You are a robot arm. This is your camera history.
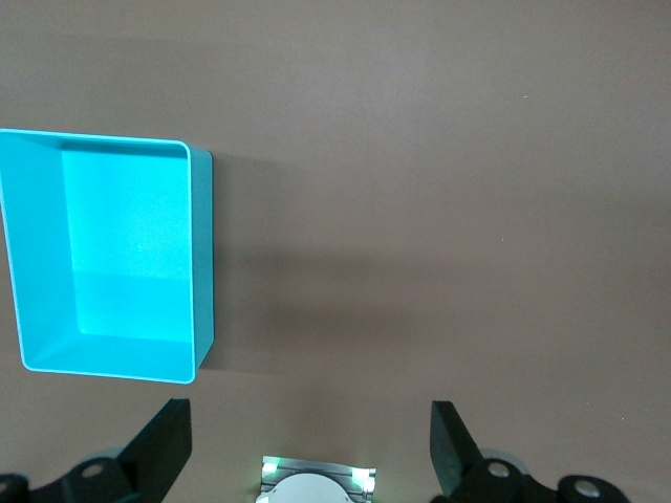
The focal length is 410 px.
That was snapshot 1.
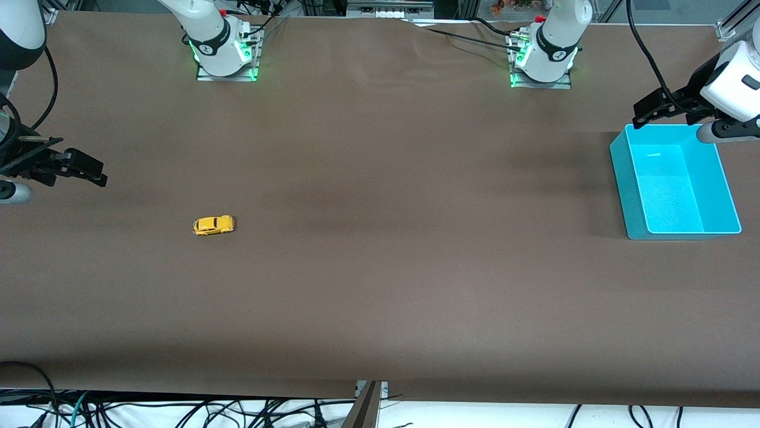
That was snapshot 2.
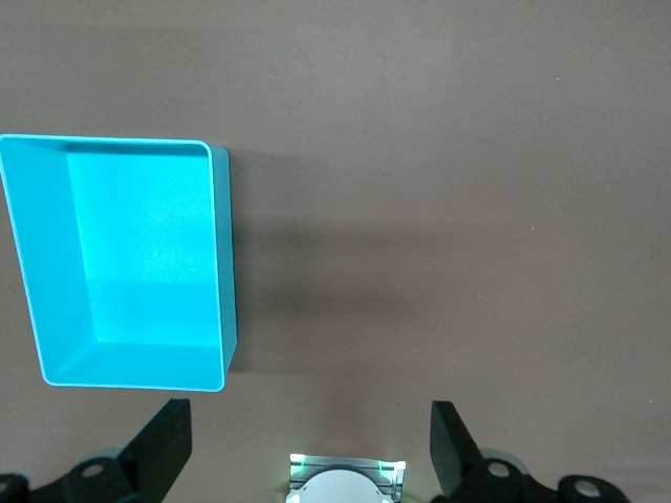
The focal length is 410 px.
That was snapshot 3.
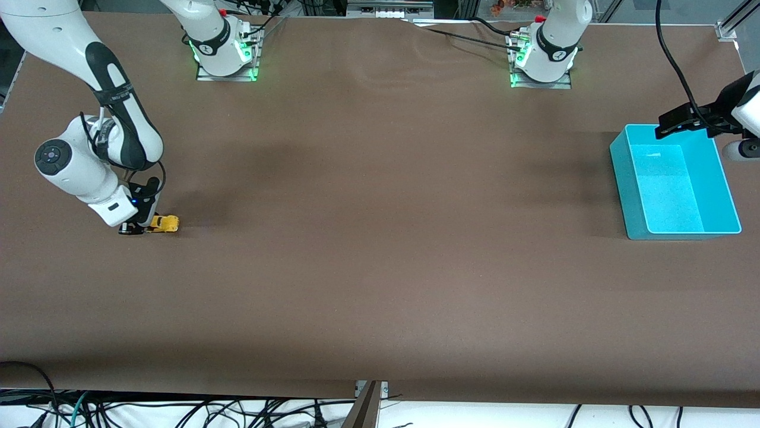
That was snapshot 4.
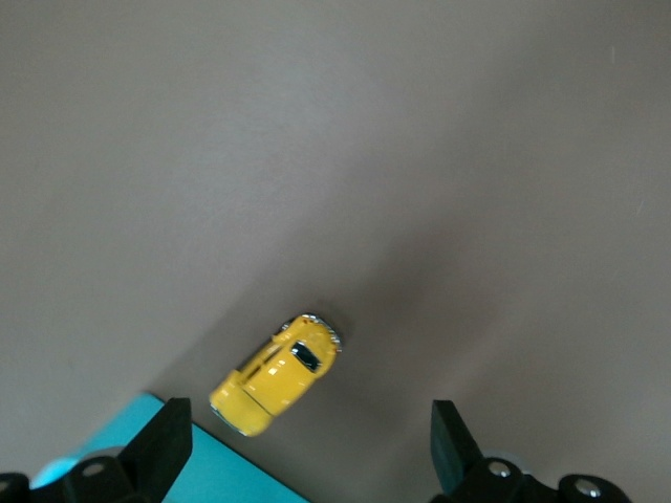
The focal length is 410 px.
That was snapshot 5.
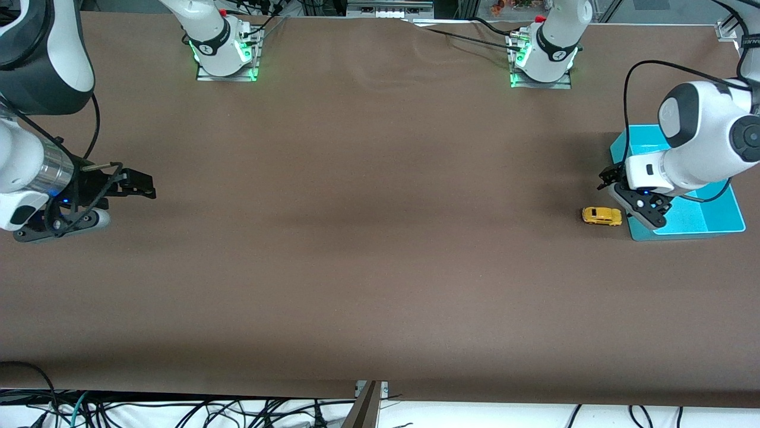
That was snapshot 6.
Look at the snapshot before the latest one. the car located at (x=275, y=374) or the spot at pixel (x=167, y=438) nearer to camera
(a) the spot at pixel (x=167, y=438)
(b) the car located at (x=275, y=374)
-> a
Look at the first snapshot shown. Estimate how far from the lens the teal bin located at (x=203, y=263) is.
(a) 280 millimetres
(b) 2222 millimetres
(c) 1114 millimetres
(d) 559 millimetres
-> d
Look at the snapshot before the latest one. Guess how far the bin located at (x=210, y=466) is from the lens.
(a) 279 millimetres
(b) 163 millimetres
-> a
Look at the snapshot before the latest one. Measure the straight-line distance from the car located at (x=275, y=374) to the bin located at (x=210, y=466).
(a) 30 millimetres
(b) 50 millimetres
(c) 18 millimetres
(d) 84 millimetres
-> d
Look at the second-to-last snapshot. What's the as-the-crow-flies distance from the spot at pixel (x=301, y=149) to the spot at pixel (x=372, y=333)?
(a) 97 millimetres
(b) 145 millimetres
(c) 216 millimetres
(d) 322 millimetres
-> b
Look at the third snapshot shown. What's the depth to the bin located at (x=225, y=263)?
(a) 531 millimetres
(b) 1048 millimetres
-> a
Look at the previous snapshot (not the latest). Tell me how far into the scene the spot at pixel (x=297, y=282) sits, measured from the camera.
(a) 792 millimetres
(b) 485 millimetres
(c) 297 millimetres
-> c
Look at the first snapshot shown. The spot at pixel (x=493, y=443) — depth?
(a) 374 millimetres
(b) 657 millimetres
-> b
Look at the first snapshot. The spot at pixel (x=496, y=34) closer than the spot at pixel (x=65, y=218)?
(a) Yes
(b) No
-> a
